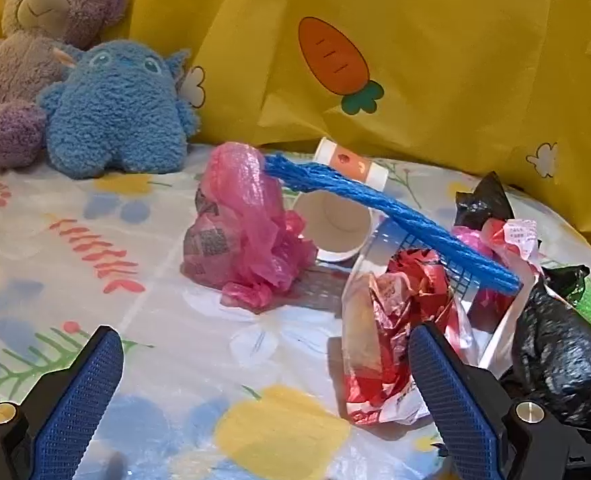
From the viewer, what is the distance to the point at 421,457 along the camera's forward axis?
0.177m

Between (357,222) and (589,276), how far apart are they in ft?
1.045

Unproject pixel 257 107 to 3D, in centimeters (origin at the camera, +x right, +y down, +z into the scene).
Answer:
(-4.6, -16.5, 48.9)

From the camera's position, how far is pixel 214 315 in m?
0.254

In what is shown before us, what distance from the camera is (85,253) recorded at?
0.934 feet

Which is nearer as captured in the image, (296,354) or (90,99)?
(296,354)

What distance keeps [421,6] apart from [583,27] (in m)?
0.315

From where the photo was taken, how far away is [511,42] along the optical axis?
446 millimetres

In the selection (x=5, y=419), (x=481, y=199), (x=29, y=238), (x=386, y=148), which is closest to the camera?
(x=5, y=419)

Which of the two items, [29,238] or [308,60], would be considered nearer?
[29,238]

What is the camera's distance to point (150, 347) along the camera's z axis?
0.709 ft

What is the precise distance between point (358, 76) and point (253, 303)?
43.5 cm

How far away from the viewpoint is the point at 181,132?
0.462m

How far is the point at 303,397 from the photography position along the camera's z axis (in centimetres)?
20.5

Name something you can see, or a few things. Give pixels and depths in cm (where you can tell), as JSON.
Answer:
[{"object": "floral tablecloth", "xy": [150, 468], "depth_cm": 14.9}, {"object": "blue plush", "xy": [120, 111], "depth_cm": 41.0}, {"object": "blue mesh net", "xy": [403, 216]}, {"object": "paper cup", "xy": [335, 226], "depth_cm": 33.5}, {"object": "purple teddy bear", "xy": [22, 64], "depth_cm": 43.1}, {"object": "pink plastic bag", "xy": [244, 219], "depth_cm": 24.9}]

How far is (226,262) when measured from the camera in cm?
26.5

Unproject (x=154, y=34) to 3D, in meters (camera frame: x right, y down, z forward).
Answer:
(-0.192, -0.285, 0.493)

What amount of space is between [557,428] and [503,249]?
0.707 feet
